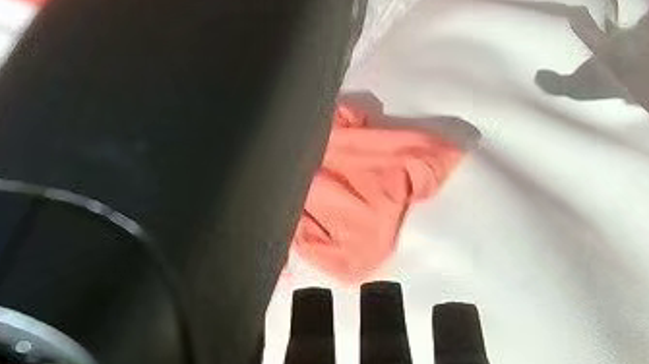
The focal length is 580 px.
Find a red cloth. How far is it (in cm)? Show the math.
Location: (376, 171)
Edges: (348, 282), (400, 128)
Size in pixels = √((400 − 348)² + (282 − 128)²) = 163 px
Real size ≈ 13.4 cm
Distance = focal length × real size / size in pixels = 580 × 13.4 / 163 = 47.7 cm
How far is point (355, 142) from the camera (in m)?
0.489
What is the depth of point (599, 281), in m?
0.404
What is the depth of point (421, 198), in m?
0.469
